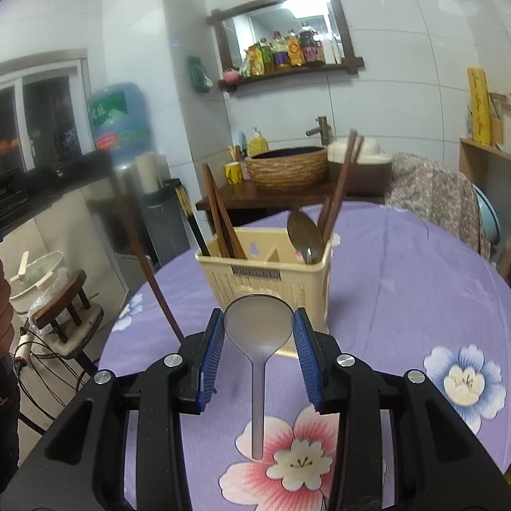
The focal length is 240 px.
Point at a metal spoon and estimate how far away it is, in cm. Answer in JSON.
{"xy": [303, 236], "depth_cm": 23.6}
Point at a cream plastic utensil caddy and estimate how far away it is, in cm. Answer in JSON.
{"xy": [263, 277], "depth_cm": 23.6}
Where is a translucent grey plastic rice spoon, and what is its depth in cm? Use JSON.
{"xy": [259, 346], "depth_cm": 11.4}
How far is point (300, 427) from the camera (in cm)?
21.2
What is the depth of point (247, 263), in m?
0.23
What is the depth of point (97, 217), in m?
1.02
